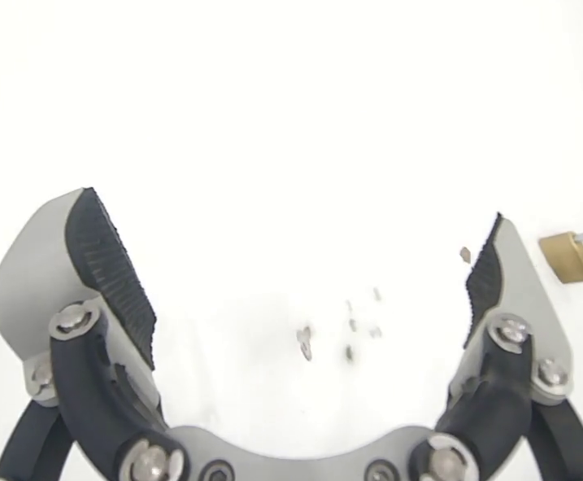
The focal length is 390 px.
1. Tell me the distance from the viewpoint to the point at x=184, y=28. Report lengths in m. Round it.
0.29m
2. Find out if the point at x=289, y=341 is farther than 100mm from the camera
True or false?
true
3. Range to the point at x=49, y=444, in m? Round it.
0.09m
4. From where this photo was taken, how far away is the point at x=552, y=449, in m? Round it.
0.08m
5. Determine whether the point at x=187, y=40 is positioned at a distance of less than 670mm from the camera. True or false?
true
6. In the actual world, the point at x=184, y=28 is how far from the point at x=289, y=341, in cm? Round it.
24cm
